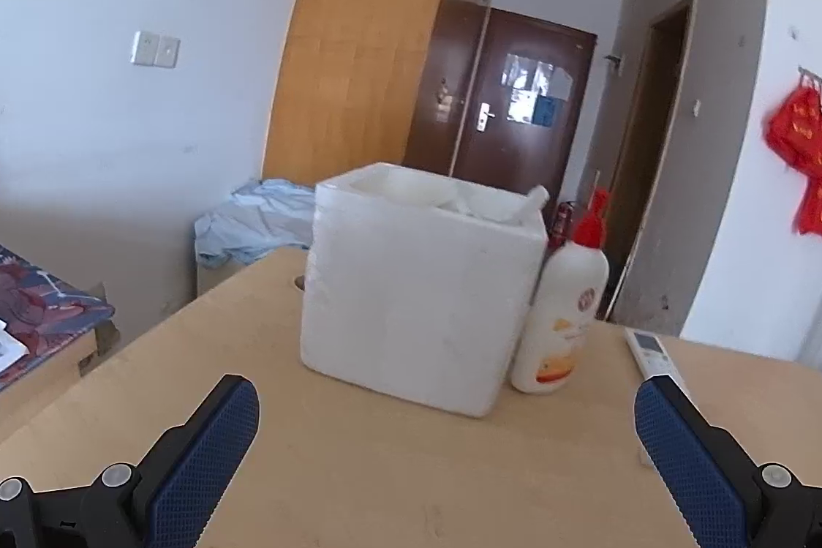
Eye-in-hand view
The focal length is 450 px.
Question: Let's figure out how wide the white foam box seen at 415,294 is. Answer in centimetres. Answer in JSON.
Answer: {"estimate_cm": 17.1}

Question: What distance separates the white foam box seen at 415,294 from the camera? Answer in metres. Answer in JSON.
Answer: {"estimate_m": 0.331}

